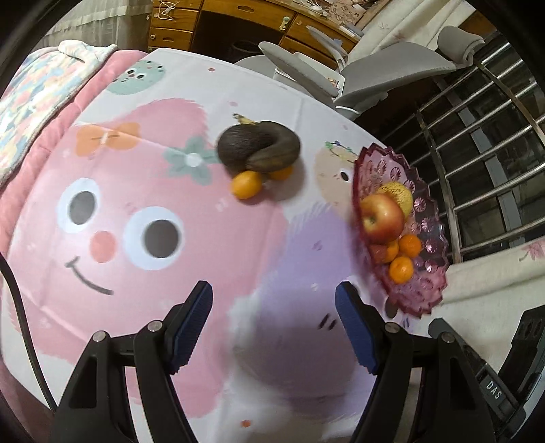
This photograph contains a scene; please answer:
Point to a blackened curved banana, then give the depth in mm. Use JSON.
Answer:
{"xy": [273, 150], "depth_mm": 207}

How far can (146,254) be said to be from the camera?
187 millimetres

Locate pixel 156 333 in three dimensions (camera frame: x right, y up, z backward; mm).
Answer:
(-46, -41, -67)

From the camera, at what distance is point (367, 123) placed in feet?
2.772

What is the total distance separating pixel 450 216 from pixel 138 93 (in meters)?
0.724

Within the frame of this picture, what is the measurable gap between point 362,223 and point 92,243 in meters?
0.294

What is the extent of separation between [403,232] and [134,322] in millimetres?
439

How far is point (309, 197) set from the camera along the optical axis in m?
0.284

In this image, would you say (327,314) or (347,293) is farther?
(327,314)

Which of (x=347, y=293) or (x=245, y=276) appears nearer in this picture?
(x=347, y=293)

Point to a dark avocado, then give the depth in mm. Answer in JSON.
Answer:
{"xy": [238, 141], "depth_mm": 204}

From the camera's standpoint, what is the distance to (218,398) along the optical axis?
16.7 centimetres

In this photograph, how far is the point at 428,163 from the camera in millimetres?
515

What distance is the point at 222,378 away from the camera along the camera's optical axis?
0.582ft

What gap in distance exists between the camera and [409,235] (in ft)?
1.006

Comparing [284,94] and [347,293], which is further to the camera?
[284,94]

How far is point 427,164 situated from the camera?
0.520 m

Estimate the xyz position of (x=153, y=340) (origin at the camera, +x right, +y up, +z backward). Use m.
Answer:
(-0.045, -0.042, -0.063)

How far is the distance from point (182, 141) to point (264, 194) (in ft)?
0.420
